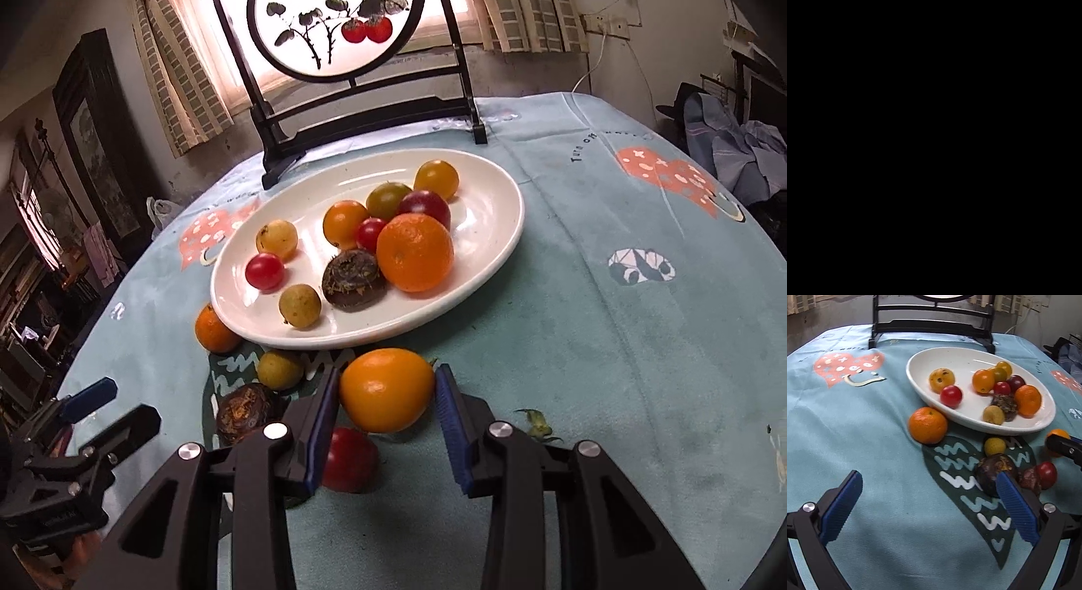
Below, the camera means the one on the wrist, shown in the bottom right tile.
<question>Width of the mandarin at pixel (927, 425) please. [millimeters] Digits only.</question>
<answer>43</answer>
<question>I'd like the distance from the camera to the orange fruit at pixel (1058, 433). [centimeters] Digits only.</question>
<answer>16.3</answer>
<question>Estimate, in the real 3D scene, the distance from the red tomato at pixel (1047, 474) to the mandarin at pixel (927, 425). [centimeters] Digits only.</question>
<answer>14.4</answer>
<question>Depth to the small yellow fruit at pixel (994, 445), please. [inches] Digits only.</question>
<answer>7.1</answer>
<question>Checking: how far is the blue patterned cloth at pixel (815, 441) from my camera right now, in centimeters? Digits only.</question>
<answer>17.8</answer>
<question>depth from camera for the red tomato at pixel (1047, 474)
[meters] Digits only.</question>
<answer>0.151</answer>
